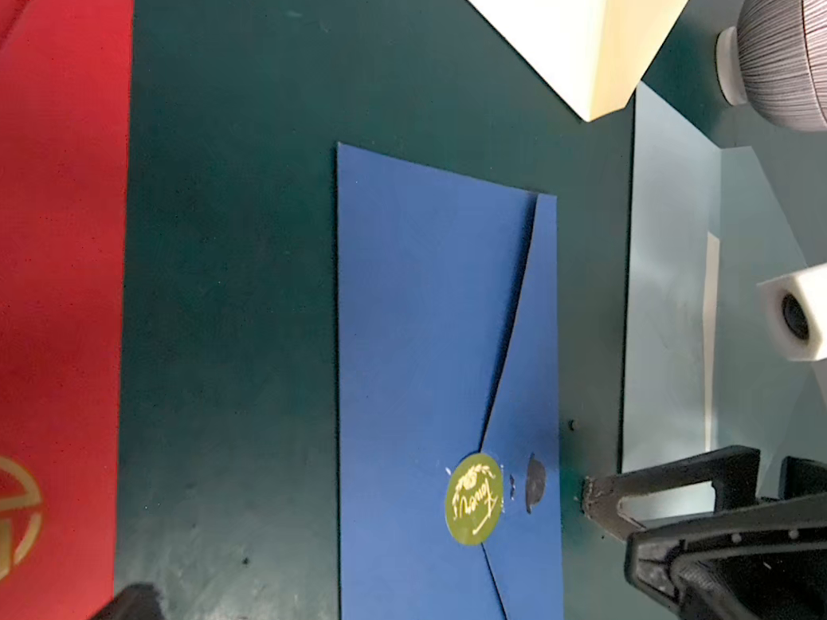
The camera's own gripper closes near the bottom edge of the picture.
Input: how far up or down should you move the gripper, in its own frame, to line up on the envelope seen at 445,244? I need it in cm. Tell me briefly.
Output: You'd move 2.3 cm up.
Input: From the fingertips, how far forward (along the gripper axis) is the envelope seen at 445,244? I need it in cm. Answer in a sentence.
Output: The along-axis distance from the fingertips to the envelope seen at 445,244 works out to 11.8 cm.
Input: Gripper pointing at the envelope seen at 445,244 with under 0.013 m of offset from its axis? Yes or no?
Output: No
